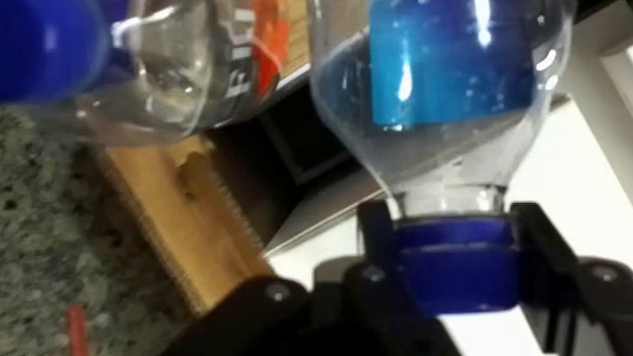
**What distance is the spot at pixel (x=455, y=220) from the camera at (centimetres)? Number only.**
15.0

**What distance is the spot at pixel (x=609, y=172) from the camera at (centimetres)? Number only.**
24.6

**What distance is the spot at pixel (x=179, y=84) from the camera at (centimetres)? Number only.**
18.5

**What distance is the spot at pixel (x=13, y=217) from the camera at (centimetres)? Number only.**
39.2

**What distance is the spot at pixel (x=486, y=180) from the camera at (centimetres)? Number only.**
15.4

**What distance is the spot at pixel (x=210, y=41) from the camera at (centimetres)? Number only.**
19.3

